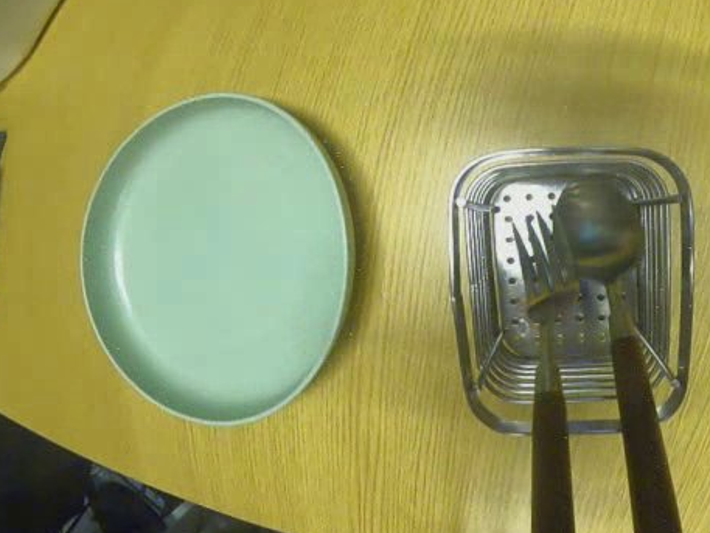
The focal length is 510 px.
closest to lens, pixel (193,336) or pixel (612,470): pixel (612,470)
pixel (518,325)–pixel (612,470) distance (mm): 115
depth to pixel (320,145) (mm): 259
